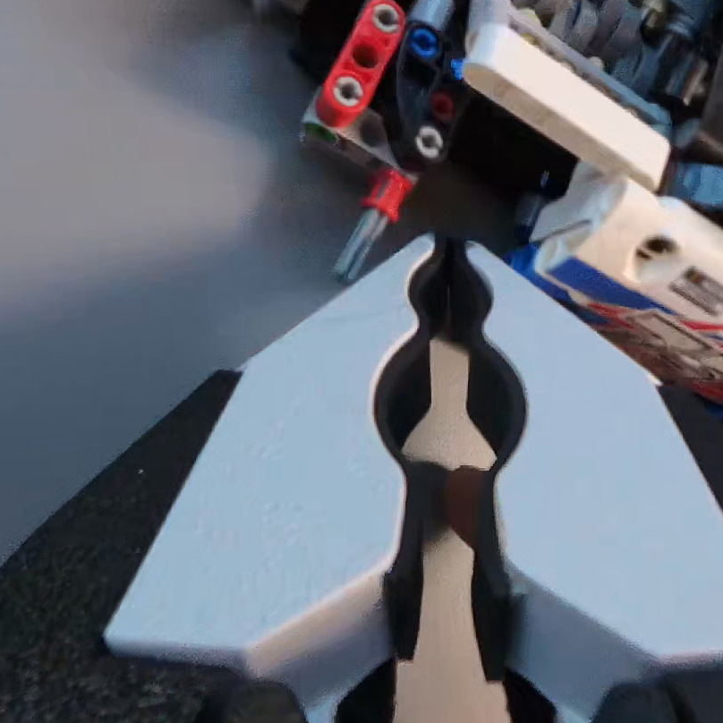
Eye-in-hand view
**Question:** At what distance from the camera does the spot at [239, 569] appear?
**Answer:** 7.4 centimeters

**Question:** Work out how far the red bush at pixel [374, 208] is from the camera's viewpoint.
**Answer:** 13.2 centimeters

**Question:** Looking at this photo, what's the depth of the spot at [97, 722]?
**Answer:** 6.4 centimeters

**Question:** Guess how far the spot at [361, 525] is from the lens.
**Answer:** 7.7 centimeters

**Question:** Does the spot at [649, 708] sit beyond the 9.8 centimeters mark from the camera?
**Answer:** No

